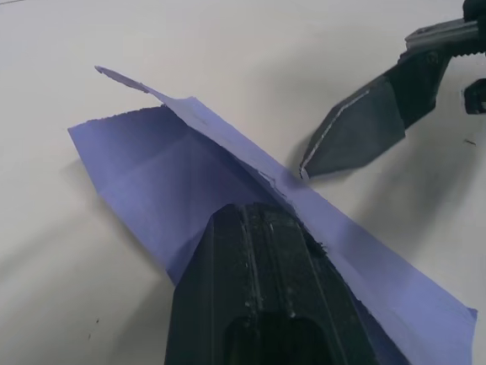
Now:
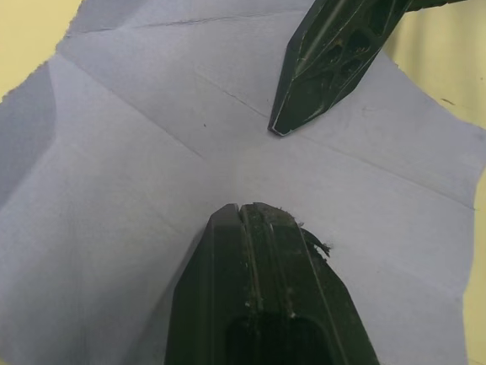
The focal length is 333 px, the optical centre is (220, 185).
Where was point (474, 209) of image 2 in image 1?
out of view
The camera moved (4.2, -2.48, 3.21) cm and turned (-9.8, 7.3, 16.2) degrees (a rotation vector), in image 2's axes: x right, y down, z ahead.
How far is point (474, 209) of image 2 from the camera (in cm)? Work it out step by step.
In image 1: out of view, so can't triangulate
Depth by eye ≈ 11.6 cm
